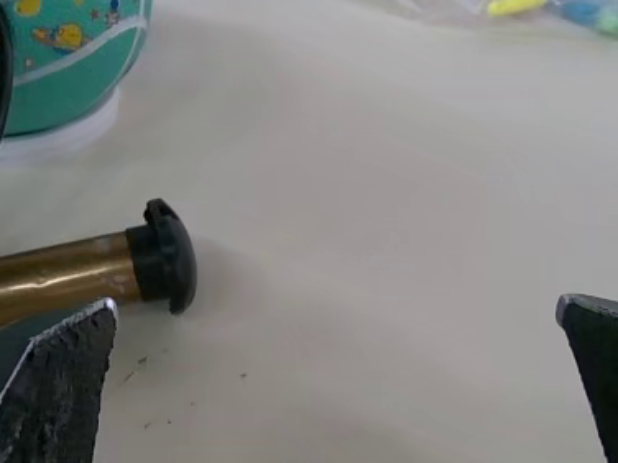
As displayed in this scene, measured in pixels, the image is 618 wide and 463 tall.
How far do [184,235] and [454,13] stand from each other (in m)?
0.338

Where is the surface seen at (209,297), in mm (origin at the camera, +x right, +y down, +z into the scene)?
(-41, 28, 263)

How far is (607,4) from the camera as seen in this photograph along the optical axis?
48.8cm

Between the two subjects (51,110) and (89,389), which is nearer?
(89,389)

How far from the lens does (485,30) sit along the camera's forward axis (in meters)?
0.490

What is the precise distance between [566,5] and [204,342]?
406 millimetres

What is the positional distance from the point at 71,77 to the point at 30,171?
2.44 inches

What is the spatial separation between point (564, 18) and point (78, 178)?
38.5 cm

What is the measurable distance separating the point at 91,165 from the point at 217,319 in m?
0.137

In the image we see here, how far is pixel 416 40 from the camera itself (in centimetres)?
47.5

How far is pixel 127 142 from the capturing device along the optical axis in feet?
1.177

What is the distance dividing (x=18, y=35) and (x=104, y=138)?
9.0cm

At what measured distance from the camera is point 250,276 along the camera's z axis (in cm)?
27.3

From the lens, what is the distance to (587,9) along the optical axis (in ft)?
1.621

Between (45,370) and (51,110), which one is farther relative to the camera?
(51,110)

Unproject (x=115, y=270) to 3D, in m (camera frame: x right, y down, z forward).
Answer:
(-0.072, 0.015, 0.237)

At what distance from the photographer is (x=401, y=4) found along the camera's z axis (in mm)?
526

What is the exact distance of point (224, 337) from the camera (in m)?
0.247

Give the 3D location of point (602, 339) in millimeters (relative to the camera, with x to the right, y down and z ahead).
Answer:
(42, 16, 93)

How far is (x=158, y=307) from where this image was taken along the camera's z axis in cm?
25.9
